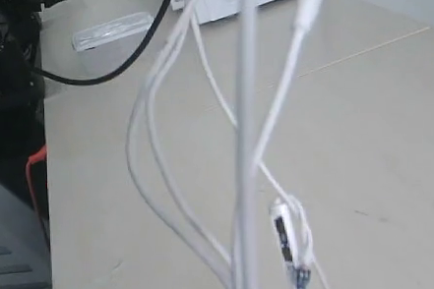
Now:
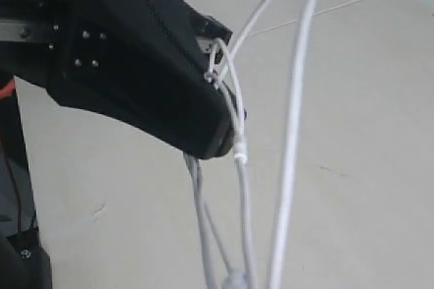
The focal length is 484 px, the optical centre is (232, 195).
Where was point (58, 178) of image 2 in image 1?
[77, 235]
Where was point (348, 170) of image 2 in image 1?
[389, 214]
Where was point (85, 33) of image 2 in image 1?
moved
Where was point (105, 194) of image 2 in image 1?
[123, 249]
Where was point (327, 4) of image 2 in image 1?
[358, 48]
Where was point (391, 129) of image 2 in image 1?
out of view
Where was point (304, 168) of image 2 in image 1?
[338, 214]
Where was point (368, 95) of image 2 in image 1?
[407, 133]
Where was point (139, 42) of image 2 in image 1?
moved
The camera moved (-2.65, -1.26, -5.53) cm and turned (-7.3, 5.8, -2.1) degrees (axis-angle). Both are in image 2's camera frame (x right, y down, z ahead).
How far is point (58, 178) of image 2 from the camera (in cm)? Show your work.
Match in image 1: (77, 235)
Lens distortion: small
Corrected for the turn = (77, 235) rotated by (7.3, -5.8, 2.1) degrees = (21, 167)
Parallax in x = 21 - 58 = -37 px
Pixels from centre = 21 - 232 = -211 px
Depth = (focal length * move right - pixels from centre * move ahead) / parallax = (484 * (-2.65) - (-211) * (-5.53)) / (-37) = (-1282.6 - 1166.83) / (-37) = -2449.43 / (-37) = 66.2 cm
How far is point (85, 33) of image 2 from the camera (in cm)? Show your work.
Match in image 1: it moved, so can't triangulate
Depth by eye ~ 17.0 cm
